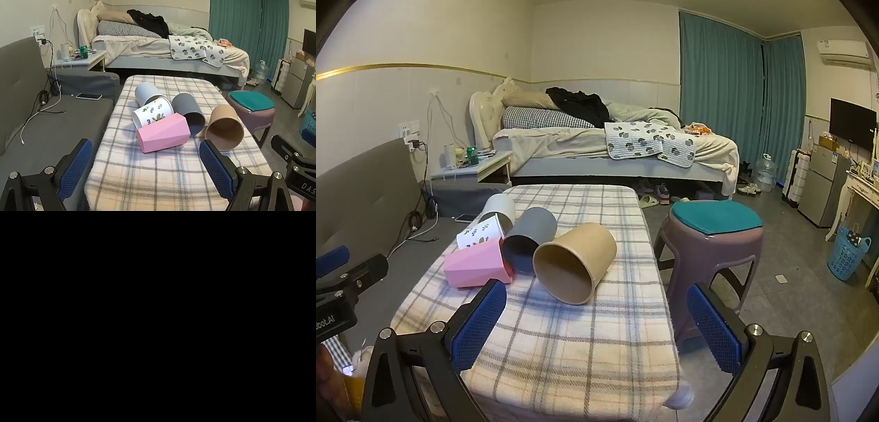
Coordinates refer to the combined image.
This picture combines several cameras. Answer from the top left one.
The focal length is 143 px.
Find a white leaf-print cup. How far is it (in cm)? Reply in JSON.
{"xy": [153, 113], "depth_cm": 30.8}
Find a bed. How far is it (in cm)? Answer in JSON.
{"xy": [162, 49], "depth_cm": 145.9}
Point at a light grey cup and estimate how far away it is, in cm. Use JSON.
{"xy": [146, 93], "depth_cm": 36.8}
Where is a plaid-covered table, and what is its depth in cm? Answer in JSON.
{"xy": [162, 177], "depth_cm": 22.7}
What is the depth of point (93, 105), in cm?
77.7
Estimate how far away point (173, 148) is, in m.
0.285
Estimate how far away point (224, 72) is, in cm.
151.5
